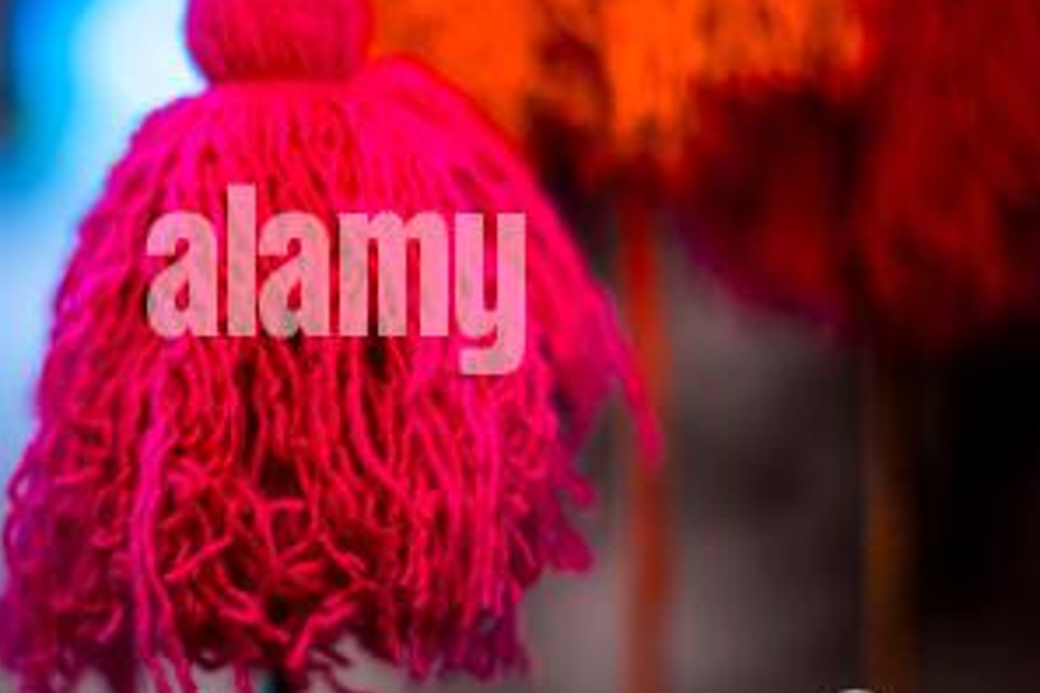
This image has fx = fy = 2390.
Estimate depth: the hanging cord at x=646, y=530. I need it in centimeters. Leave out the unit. 47.9
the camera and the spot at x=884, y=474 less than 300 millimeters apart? Nope
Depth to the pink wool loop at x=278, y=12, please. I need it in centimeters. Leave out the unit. 34.1
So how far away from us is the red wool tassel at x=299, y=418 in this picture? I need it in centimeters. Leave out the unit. 33.4
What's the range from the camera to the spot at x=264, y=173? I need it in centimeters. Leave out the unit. 33.8
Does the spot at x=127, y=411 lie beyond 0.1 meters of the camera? Yep
